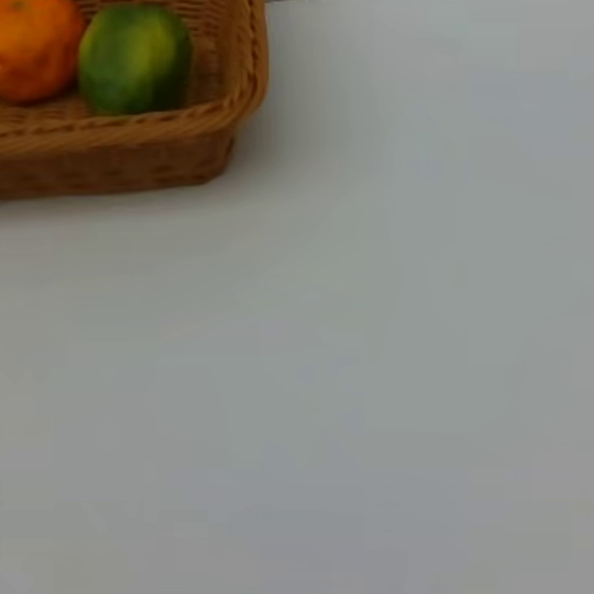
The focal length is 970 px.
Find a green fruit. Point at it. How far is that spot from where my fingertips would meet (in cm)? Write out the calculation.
Where the fingertips would meet: at (297, 494), depth: about 12.0 cm
Green fruit: at (136, 46), depth: about 53.9 cm
Forward = object depth - fingertip depth = 53.9 - 12.0 = 41.9 cm
Right of the fingertips: about -7.2 cm
Down from the fingertips: about -14.0 cm
Distance = sqrt(forward^2 + right^2 + down^2) = sqrt(41.9^2 + (-7.2)^2 + (-14.0)^2) = 44.8 cm
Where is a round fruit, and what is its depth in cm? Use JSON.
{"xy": [21, 33], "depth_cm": 56.9}
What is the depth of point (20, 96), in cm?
58.9
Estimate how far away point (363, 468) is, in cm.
42.4
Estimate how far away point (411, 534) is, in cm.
40.1
